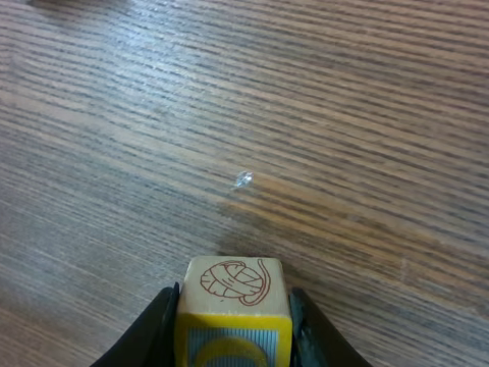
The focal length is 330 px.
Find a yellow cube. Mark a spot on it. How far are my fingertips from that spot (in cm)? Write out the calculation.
Where the fingertips would meet: pixel (233, 303), depth ≈ 9.5 cm
Yellow cube: pixel (233, 315), depth ≈ 7.9 cm
Forward = object depth - fingertip depth = 7.9 - 9.5 = -1.6 cm
Right of the fingertips ≈ 0.0 cm
Down from the fingertips ≈ -0.3 cm
Distance = sqrt(forward^2 + right^2 + down^2) = sqrt((-1.6)^2 + 0.0^2 + (-0.3)^2) = 1.6 cm
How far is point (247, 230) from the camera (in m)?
0.11
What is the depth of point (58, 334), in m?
0.14
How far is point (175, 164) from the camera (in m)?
0.12
